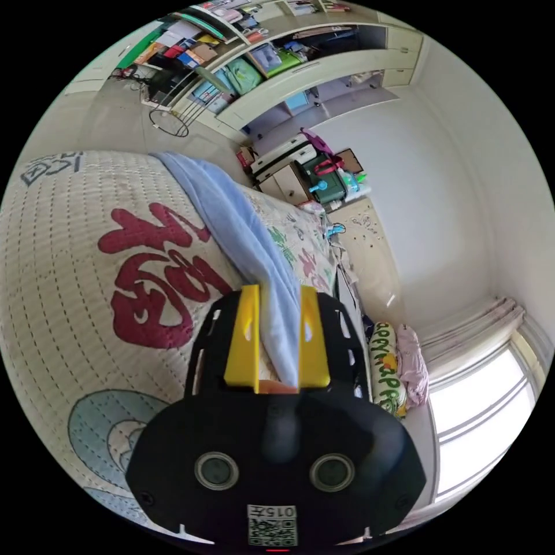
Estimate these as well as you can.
In this image, the depth of the spot at pixel (x=319, y=178) is roughly 1.48 meters.
In this image, the depth of the spot at pixel (x=362, y=227) is roughly 1.76 meters.
In this image, the depth of the spot at pixel (x=389, y=219) is roughly 1.66 meters.
In this image, the depth of the spot at pixel (x=233, y=163) is roughly 1.45 meters.
